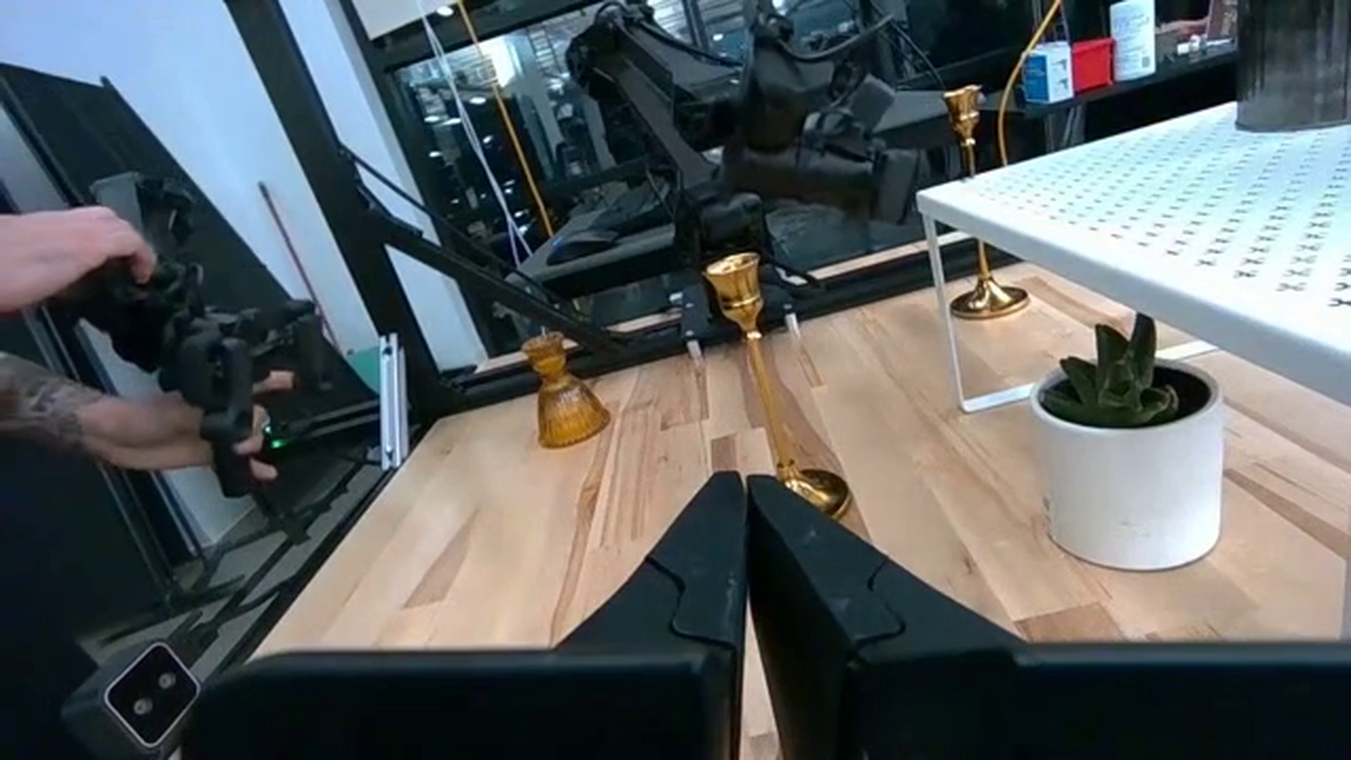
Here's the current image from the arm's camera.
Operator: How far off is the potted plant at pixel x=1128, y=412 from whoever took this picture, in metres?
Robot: 0.293
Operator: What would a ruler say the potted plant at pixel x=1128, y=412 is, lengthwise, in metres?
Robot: 0.105
